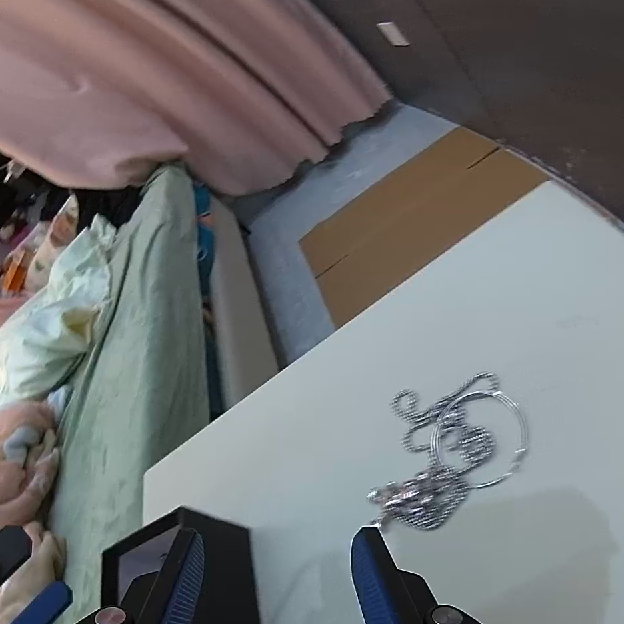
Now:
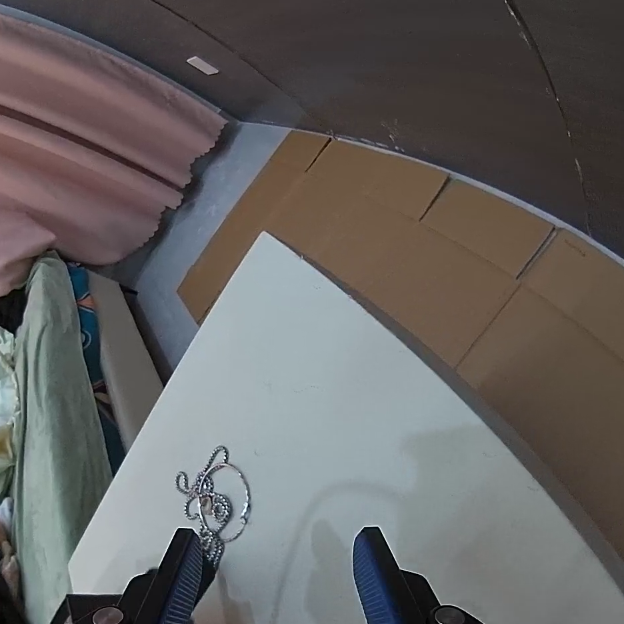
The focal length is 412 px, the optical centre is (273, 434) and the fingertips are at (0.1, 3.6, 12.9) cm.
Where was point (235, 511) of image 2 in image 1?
[500, 451]
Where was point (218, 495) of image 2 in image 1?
[474, 428]
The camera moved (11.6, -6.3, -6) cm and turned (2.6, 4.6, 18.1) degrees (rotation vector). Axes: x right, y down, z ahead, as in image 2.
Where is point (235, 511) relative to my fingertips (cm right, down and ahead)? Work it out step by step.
In image 1: (500, 451)
Lens distortion: too large to triangulate
Depth ≈ 24.8 cm
Right of the camera = (x - centre x) * depth / focal length = (235 - 273) * 24.8 / 412 = -2.3 cm
Down from the camera = (y - centre y) * depth / focal length = (511 - 434) * 24.8 / 412 = 4.6 cm
Offset = (right, down, depth) - fingertips = (-2.3, 4.6, 24.8) - (0.1, 3.6, 12.9) = (-2.4, 1.0, 11.9) cm
Between the fingers? no
